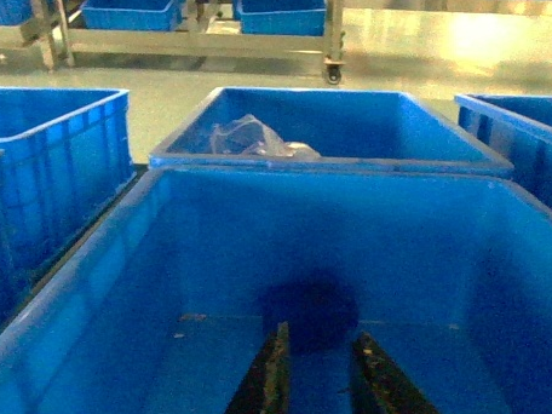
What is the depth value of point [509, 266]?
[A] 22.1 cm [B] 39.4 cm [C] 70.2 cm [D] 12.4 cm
B
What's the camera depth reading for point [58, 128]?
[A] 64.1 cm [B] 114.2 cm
A
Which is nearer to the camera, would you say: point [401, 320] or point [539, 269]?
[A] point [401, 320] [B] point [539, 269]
B
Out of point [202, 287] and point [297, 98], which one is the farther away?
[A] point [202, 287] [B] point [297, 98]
B
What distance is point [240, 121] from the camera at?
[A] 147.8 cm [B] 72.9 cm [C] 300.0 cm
B
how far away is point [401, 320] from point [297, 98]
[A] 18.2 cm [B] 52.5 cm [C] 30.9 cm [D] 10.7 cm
B
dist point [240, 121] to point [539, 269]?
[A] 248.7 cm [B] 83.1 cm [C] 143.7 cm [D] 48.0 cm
D
